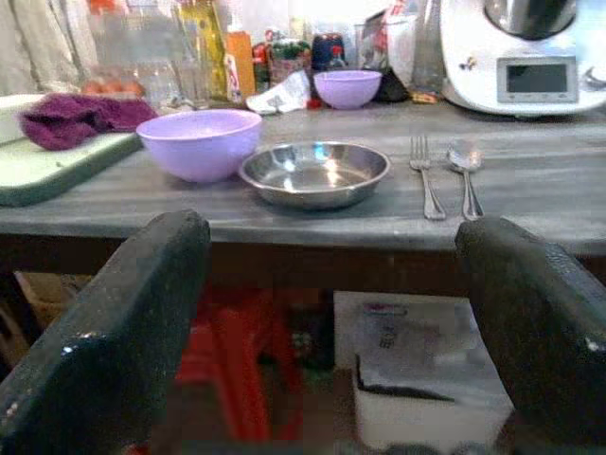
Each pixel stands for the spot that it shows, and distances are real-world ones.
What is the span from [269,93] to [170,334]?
80.6cm

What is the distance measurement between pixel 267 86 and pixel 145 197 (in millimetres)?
510

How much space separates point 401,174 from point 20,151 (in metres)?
0.52

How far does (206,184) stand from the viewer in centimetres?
45.2

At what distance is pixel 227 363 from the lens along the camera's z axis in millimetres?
659

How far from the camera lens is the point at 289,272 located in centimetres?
38.0

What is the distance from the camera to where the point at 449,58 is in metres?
0.68

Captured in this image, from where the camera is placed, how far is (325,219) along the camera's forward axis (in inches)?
14.38

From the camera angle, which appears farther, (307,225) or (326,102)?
(326,102)

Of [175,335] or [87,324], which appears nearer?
[87,324]

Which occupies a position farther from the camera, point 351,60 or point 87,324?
point 351,60

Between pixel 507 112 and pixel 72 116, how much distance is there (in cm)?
68.3

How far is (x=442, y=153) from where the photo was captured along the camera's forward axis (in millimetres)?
512

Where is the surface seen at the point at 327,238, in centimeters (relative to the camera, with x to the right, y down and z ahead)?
(2.1, 1.6, 35.0)

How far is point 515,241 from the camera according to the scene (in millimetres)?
81

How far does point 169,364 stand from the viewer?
2.93 inches

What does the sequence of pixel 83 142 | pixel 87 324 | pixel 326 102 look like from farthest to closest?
pixel 326 102 → pixel 83 142 → pixel 87 324

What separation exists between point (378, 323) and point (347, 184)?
21.14 inches

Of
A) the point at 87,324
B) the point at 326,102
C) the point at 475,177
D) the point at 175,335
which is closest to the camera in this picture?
the point at 87,324

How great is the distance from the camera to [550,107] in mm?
625

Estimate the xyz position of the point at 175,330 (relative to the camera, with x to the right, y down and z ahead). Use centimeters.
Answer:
(-2.6, 2.2, 7.7)

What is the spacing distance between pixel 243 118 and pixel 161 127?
104mm

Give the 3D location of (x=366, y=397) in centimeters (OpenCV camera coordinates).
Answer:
(13.0, 36.7, 79.0)
